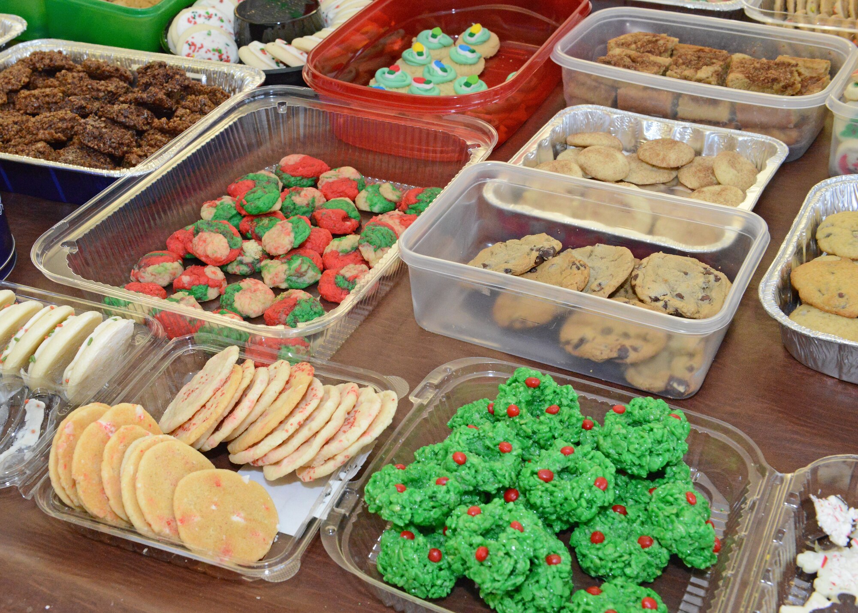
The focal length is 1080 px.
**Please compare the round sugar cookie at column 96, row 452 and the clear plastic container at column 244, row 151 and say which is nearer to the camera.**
the round sugar cookie

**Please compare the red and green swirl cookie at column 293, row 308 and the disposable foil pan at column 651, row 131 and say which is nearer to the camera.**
the red and green swirl cookie

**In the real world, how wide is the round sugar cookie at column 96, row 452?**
6.3 centimetres

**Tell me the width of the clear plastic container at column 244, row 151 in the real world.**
21.2 centimetres

